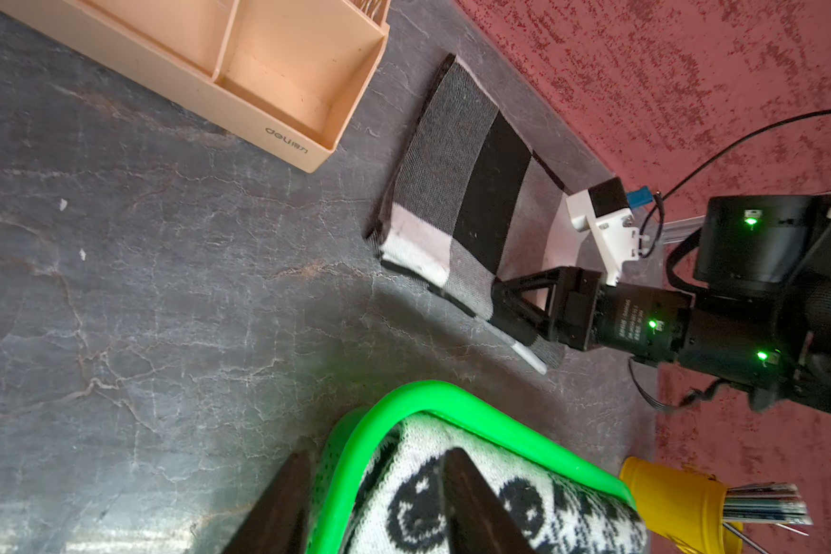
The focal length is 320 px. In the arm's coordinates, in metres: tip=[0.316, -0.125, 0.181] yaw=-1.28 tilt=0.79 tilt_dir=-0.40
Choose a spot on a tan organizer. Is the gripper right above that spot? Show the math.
Tan organizer: at (267, 66)
Spot straight below the gripper: (253, 377)
Offset right in the picture ≈ -0.001 m
Offset up in the picture ≈ 0.225 m
Picture right, in the arm's axes = (cos(yaw), sin(yaw)) = (cos(-1.28), sin(-1.28)) = (0.287, -0.958)
Picture up, in the arm's axes = (-sin(yaw), cos(yaw)) = (0.958, 0.287)
Move = offset right × picture right + offset up × picture up = -0.001 × (0.287, -0.958) + 0.225 × (0.958, 0.287) = (0.215, 0.066) m
Goal = tip + move = (0.316, -0.125) + (0.215, 0.066) = (0.531, -0.059) m
Distance to move = √(0.215² + 0.066²) = 0.225 m
Lined up (within 0.02 m)? 0.225 ≥ 0.02, so no
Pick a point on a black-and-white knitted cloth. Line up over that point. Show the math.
Black-and-white knitted cloth: at (584, 531)
Spot straight below the gripper: (253, 377)
Offset right in the picture ≈ 0.257 m
Offset up in the picture ≈ -0.132 m
Picture right, in the arm's axes = (cos(yaw), sin(yaw)) = (cos(-1.28), sin(-1.28)) = (0.287, -0.958)
Picture up, in the arm's axes = (-sin(yaw), cos(yaw)) = (0.958, 0.287)
Move = offset right × picture right + offset up × picture up = 0.257 × (0.287, -0.958) + (-0.132) × (0.958, 0.287) = (-0.053, -0.284) m
Goal = tip + move = (0.316, -0.125) + (-0.053, -0.284) = (0.263, -0.409) m
Distance to move = √((-0.053)² + (-0.284)²) = 0.289 m
Lined up to begin with (within 0.02 m)? 0.289 ≥ 0.02, so no
